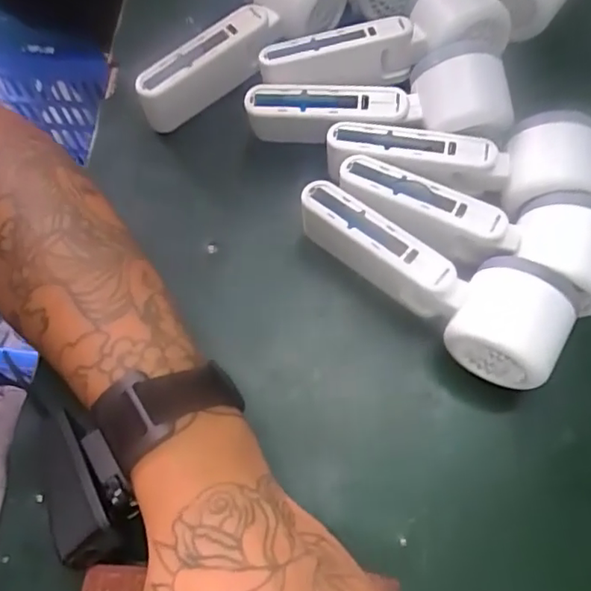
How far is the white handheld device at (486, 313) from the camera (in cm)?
33.2
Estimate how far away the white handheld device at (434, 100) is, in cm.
36.4
